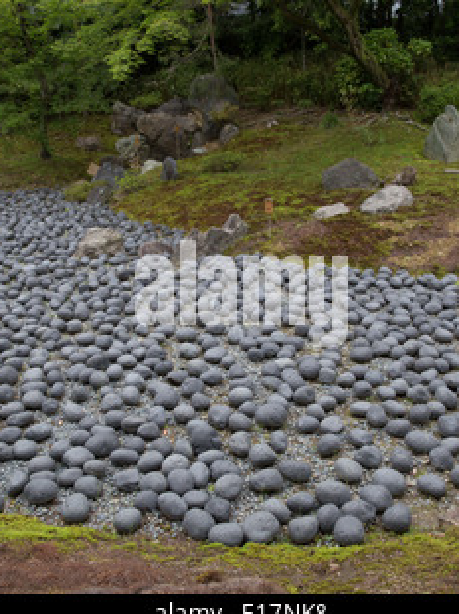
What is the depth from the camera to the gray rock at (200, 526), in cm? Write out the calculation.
Edges: (182, 523), (215, 523)
Actual span across the line of sight ≈ 15.1 cm
Span in the image = 215 − 182 = 33 px
Focal length ≈ 520 px
Distance = focal length × actual span / span in the image = 520 × 15.1 / 33 = 237.9 cm
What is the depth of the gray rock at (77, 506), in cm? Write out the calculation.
Edges: (75, 493), (75, 524)
Actual span across the line of sight ≈ 14.9 cm
Span in the image = 524 − 493 = 31 px
Distance = focal length × actual span / span in the image = 520 × 14.9 / 31 = 249.9 cm
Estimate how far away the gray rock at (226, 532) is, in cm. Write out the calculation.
Edges: (207, 534), (245, 534)
Actual span across the line of sight ≈ 16.8 cm
Span in the image = 245 − 207 = 38 px
Distance = focal length × actual span / span in the image = 520 × 16.8 / 38 = 229.9 cm
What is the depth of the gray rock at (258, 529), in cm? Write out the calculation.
Edges: (242, 526), (280, 526)
Actual span across the line of sight ≈ 17.5 cm
Span in the image = 280 − 242 = 38 px
Distance = focal length × actual span / span in the image = 520 × 17.5 / 38 = 239.5 cm
